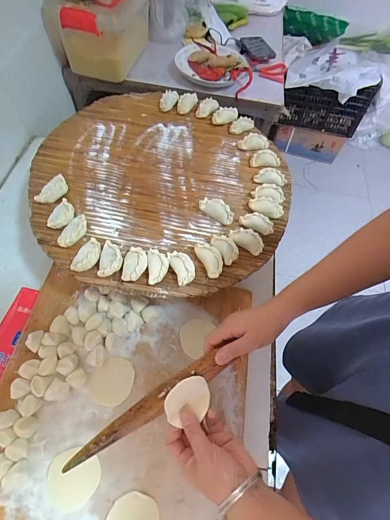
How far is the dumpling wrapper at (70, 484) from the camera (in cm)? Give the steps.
Opposite edges: (72, 448), (72, 512)
Physical size ~ 8.5 cm
Size in pixels = 512 - 448 = 64 px
Focal length ~ 300 px
Depth = focal length * physical size / size in pixels = 300 * 8.5 / 64 = 39.8 cm
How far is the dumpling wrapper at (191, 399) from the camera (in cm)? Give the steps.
Opposite edges: (182, 380), (182, 428)
Physical size ~ 6.0 cm
Size in pixels = 428 - 380 = 48 px
Depth = focal length * physical size / size in pixels = 300 * 6.0 / 48 = 37.5 cm
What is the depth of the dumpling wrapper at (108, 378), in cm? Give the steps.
Opposite edges: (111, 356), (111, 407)
Physical size ~ 7.7 cm
Size in pixels = 407 - 356 = 51 px
Depth = focal length * physical size / size in pixels = 300 * 7.7 / 51 = 45.3 cm
